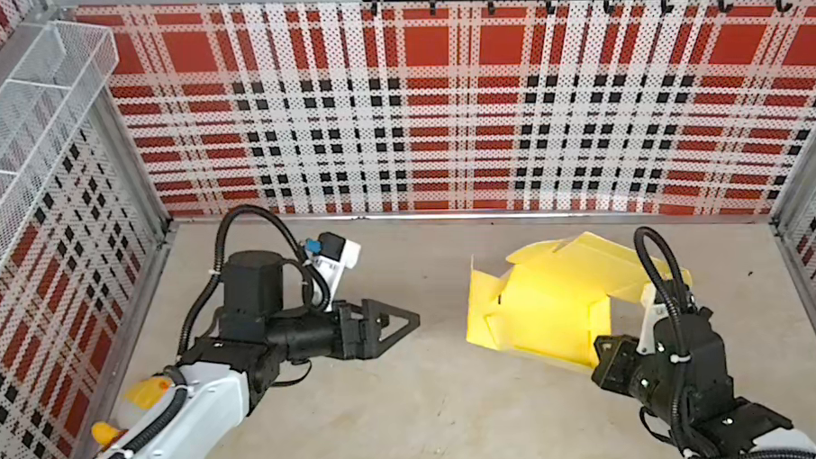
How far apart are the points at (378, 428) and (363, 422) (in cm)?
2.7
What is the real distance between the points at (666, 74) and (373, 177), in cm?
53.7
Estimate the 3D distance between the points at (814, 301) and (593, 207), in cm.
42.4
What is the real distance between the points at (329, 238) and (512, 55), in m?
0.465
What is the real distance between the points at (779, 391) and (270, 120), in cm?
86.7
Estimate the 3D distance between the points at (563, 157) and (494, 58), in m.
0.251
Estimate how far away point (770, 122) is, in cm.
112.2
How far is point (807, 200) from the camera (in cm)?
119.2
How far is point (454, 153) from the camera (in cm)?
119.1
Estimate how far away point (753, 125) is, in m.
1.129
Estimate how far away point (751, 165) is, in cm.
119.1
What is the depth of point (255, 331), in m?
0.686
